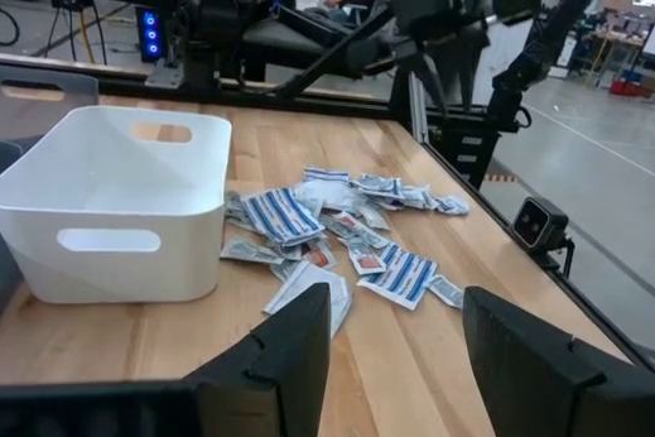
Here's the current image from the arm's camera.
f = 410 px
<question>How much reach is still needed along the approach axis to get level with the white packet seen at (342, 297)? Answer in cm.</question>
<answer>21.1 cm.</answer>
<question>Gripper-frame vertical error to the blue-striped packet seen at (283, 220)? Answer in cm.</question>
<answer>The up/down move of the end effector in its own frame that lines it up with the blue-striped packet seen at (283, 220) is 7.3 cm down.</answer>
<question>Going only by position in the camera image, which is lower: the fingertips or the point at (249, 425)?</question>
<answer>In the camera image, the point at (249, 425) appears lower than the fingertips.</answer>
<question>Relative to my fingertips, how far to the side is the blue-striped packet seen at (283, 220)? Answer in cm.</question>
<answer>Something like 9.2 cm left.</answer>
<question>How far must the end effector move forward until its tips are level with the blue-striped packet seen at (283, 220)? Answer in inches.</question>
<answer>The blue-striped packet seen at (283, 220) is 11.4 in ahead.</answer>
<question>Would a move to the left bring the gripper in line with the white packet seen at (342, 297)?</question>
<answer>Yes</answer>
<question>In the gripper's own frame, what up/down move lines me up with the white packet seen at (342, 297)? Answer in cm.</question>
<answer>For the arm to point straight at the white packet seen at (342, 297), its up/down shift in the gripper's frame is 11.5 cm down.</answer>
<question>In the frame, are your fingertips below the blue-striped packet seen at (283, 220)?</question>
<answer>Yes.</answer>
